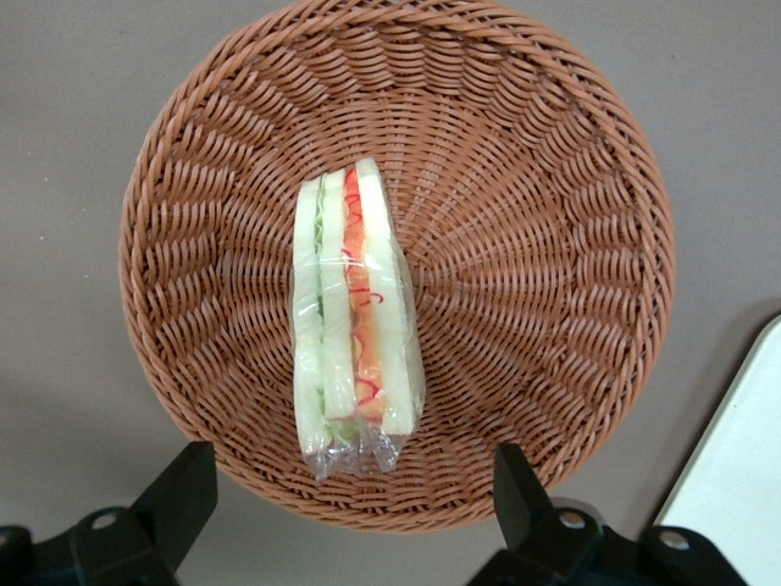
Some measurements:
### can u tell if the basket seen at 527,194 is left or right of gripper
a. right
b. left
a. right

### how far do I still have to push forward to be even with the basket seen at 527,194
a. 127 mm
b. 246 mm
c. 476 mm
a. 127 mm

### In the eye-in-hand camera, how far vertically is the basket seen at 527,194 from the gripper's approach line?
a. down by 93 mm
b. up by 93 mm
b. up by 93 mm

